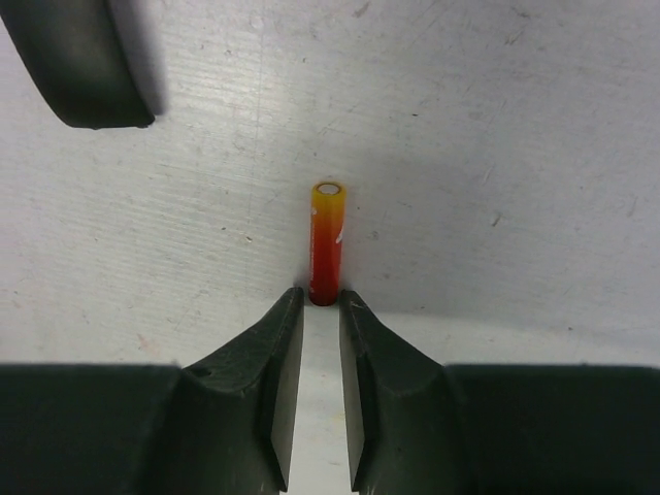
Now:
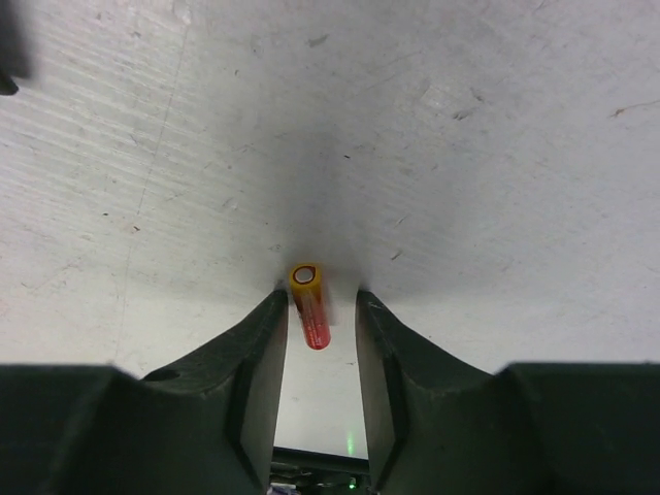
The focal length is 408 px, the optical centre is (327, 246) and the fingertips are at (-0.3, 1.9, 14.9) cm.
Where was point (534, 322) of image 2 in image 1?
out of view
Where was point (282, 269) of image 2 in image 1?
[383, 260]
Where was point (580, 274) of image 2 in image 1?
out of view
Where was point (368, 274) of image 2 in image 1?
[472, 251]
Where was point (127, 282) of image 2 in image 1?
[248, 302]
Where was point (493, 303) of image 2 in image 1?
[635, 266]
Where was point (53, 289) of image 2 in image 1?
[191, 321]
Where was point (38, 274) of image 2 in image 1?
[179, 306]
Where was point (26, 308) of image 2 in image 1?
[172, 348]
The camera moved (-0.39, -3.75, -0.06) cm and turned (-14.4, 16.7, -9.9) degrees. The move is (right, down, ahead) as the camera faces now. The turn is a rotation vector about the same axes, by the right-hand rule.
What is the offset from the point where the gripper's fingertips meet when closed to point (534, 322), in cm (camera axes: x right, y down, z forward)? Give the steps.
Match in image 1: out of view, so can't triangulate
Depth by eye ~ 16.4 cm
Right of the camera = (x - centre x) * depth / focal length = (534 - 327) * 16.4 / 408 = 8.3 cm
Down from the camera = (y - centre y) * depth / focal length = (322 - 246) * 16.4 / 408 = 3.1 cm
From the fingertips = (right, down, depth) - fingertips = (8.3, 3.1, 16.4) - (-0.3, 1.9, 14.9) = (8.6, 1.2, 1.5) cm
Is that point where the fingertips would close? no
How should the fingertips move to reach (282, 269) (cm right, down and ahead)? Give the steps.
Match in image 1: (383, 260)
Lens distortion: small
With the camera's turn undone = (383, 260) rotated by (14.4, -16.7, 9.9) degrees = (269, 155)
Shift in y = 155 - 269 = -114 px
Pixels from centre = 155 - 246 = -91 px
Depth = (focal length * move down - pixels from centre * move ahead) / shift = (408 * (-3.75) - (-91) * (-0.06)) / (-114) = (-1530 - 5.46) / (-114) = -1535.46 / (-114) = 13.5 cm
Right of the camera = (x - centre x) * depth / focal length = (282 - 327) * 13.5 / 408 = -1.5 cm
Down from the camera = (y - centre y) * depth / focal length = (269 - 246) * 13.5 / 408 = 0.8 cm
From the fingertips = (right, down, depth) - fingertips = (-1.5, 0.8, 13.5) - (-0.3, 1.9, 14.9) = (-1.2, -1.1, -1.4) cm
Is that point where the fingertips would close? maybe
